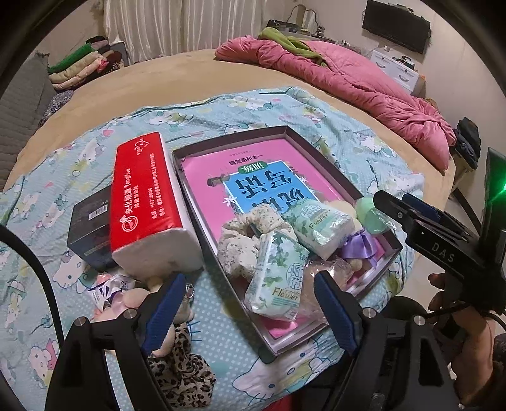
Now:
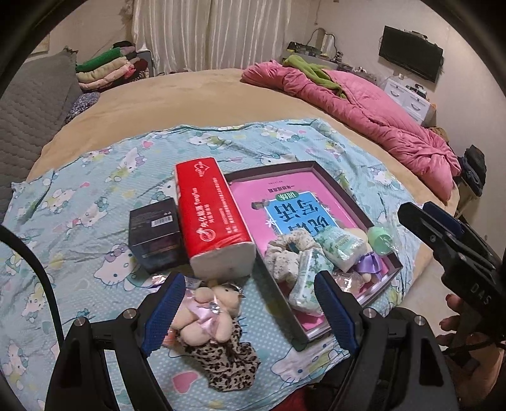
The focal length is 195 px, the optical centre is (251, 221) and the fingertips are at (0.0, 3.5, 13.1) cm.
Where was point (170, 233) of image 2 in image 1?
[103, 225]
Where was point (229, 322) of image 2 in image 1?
[171, 331]
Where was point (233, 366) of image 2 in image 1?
[181, 384]
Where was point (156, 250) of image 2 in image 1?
[95, 246]
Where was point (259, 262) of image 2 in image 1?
[208, 252]
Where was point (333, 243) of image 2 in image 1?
[307, 221]
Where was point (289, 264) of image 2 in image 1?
[241, 254]
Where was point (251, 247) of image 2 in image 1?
[185, 234]
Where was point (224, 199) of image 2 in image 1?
[156, 177]
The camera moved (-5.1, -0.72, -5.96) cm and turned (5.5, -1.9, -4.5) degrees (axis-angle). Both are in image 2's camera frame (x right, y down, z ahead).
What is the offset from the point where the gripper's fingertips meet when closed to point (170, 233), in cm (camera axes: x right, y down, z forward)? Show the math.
In image 1: (103, 225)
Lens distortion: too large to triangulate
Estimated depth ~ 22.5 cm
Right of the camera ~ -9.9 cm
Down from the camera ~ 1.5 cm
Offset = (right, down, depth) - fingertips = (-9.9, 1.5, 22.5) - (0.0, 3.5, 13.1) = (-9.9, -2.0, 9.4) cm
Would closing now pinch that exact spot? no
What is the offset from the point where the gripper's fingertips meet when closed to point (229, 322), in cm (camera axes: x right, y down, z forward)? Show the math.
In image 1: (171, 331)
Lens distortion: too large to triangulate
Estimated depth ~ 19.1 cm
Right of the camera ~ -2.4 cm
Down from the camera ~ 11.1 cm
Offset = (right, down, depth) - fingertips = (-2.4, 11.1, 19.1) - (0.0, 3.5, 13.1) = (-2.4, 7.6, 6.0) cm
Would closing now pinch that exact spot? no
